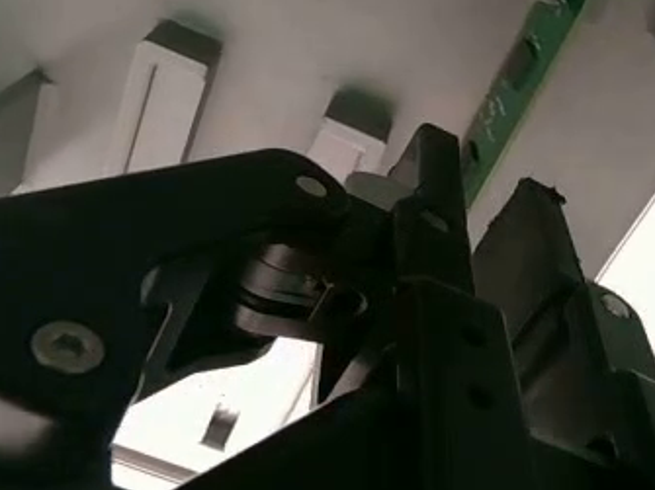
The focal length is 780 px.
**How far into the scene is point (515, 223), counting from the camera?**
About 5.8 inches.

**Which is further into the scene, point (335, 67) or point (257, 285)?**
Point (335, 67), I'd say.

**Which is closer to the camera if you compare point (393, 270) and point (362, 8)?**
Point (393, 270) is nearer the lens.

**Let me know the depth of point (141, 483).**
Close to 11.9 inches.

**How far does point (151, 434) sit from point (257, 285)?**
That's roughly 7.6 inches.

**depth of point (151, 434)**
The camera is 11.3 inches from point (151, 434).

